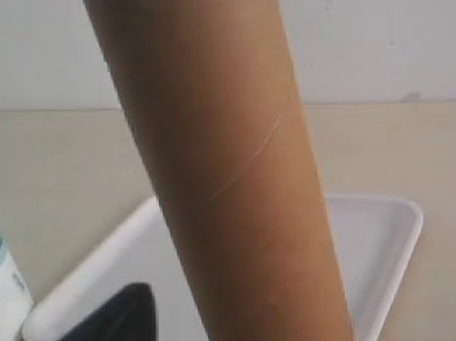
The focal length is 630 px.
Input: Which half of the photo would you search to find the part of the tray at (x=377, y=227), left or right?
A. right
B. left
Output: A. right
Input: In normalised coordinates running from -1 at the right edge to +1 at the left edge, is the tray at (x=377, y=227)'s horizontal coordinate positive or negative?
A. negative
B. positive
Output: A. negative
